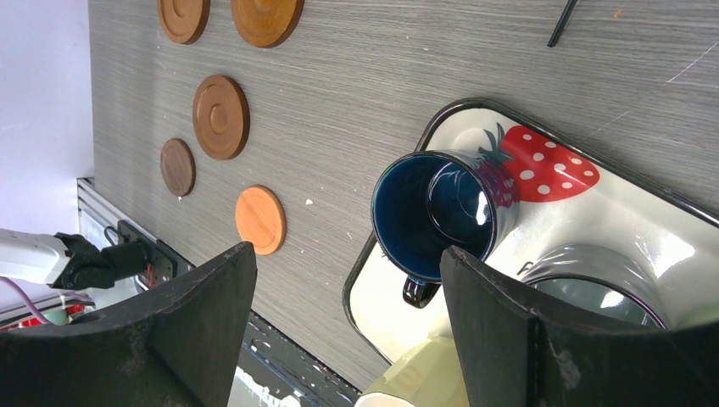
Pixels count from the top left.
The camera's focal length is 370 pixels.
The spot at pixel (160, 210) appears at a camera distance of 0.63 m.
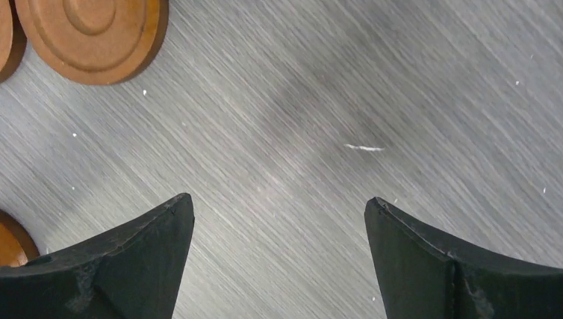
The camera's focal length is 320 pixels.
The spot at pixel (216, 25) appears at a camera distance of 0.21 m.
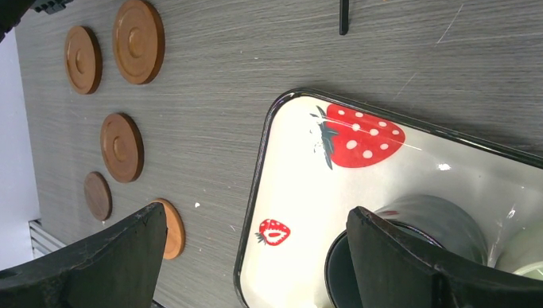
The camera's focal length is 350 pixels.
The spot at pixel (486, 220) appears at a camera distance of 0.25 m.
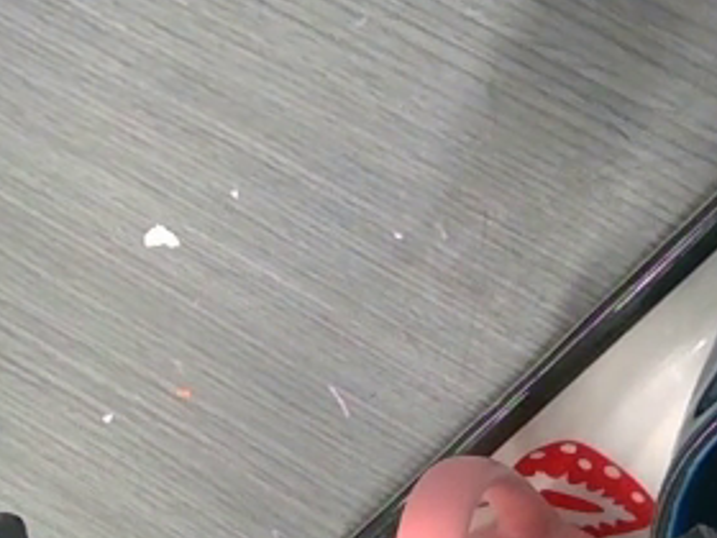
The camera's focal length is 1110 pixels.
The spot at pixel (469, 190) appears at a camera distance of 0.27 m.
